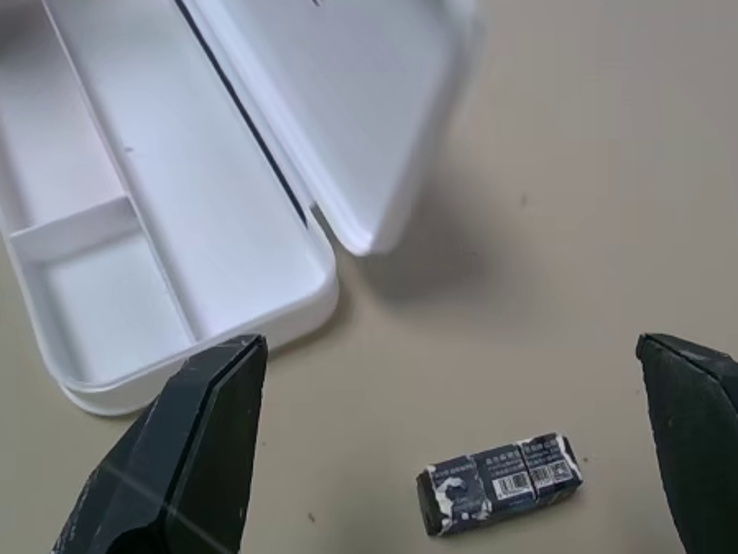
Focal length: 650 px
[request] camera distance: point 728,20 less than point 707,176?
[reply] No
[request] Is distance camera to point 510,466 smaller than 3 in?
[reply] No
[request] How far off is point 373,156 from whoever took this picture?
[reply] About 7.1 in
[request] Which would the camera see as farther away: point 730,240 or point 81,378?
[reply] Point 730,240
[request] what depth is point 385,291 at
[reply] About 8.2 in
